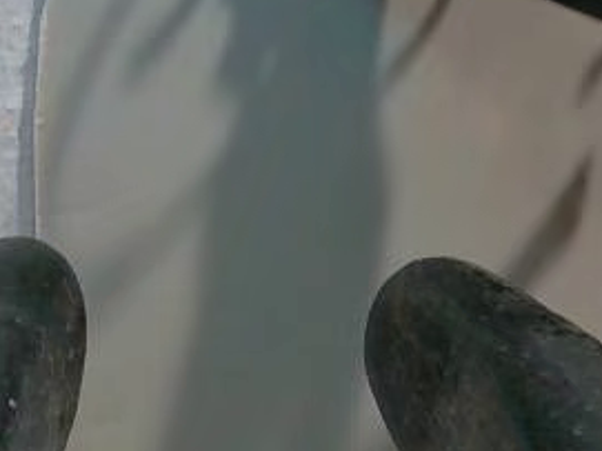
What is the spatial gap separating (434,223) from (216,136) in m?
0.064

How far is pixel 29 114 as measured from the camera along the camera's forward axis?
0.595 feet

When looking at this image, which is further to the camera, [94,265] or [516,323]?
[94,265]

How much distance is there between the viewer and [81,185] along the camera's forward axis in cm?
19.1

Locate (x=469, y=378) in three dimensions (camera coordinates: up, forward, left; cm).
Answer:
(-1.3, 8.1, -1.4)

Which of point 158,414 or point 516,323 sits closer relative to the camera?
point 516,323

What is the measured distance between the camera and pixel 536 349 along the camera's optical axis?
7.8cm

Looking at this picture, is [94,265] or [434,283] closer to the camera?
[434,283]

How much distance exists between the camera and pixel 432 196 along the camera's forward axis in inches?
9.11

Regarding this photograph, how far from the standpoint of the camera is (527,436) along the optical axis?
0.070 metres

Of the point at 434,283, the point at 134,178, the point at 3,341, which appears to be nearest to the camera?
the point at 3,341

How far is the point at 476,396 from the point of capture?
79 mm

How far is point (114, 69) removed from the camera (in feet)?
0.609

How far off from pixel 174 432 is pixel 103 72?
9.1cm

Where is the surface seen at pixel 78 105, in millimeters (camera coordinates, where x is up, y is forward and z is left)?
(25, 185, 46)

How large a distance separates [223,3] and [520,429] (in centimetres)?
13.9

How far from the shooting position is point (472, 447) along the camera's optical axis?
3.16 inches

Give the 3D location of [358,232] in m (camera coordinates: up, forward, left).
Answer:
(-0.002, 0.226, -0.013)

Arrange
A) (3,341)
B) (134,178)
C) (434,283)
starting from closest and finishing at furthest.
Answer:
(3,341)
(434,283)
(134,178)

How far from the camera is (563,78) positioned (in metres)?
0.236

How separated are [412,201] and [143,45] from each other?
0.080 m

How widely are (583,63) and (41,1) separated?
13.5 centimetres
